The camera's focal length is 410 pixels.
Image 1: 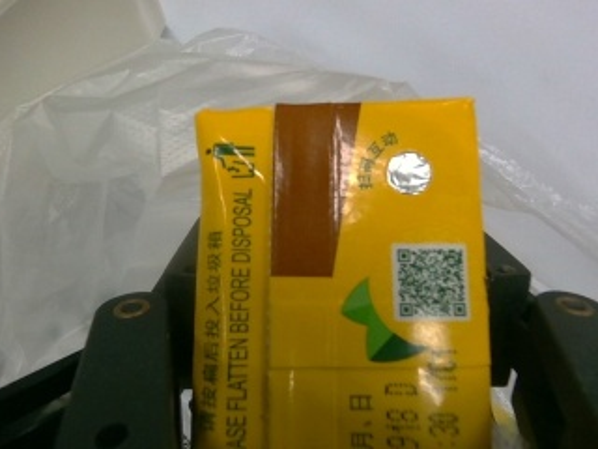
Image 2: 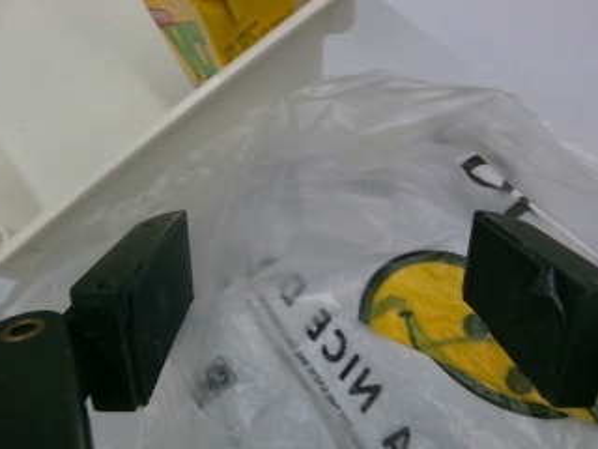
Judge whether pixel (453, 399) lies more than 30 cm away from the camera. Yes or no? no
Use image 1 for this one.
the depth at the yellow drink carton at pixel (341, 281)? 6.5 cm from the camera.
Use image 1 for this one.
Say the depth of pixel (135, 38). Approximately 14.0 cm.
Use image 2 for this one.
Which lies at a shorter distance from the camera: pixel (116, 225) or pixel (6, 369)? Pixel (6, 369), I think.
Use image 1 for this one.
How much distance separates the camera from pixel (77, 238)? 14.1 cm.
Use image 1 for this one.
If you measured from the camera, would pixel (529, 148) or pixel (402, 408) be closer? Looks like pixel (402, 408).
